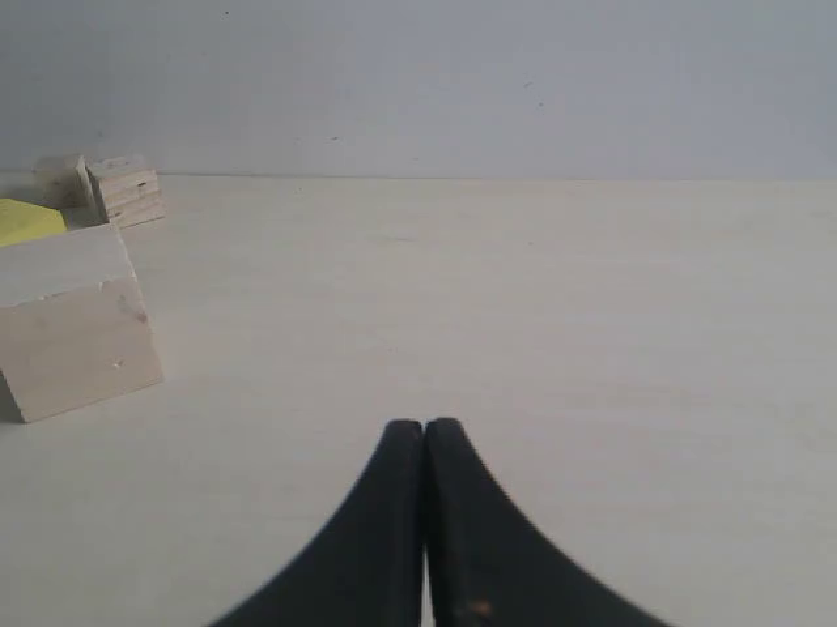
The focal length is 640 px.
- I need to line up with the small wood cube at 76,345. How far sideways?
- 7.6 inches left
- How far must you still advance to be level with the small wood cube at 76,345?
- Approx. 9.4 inches
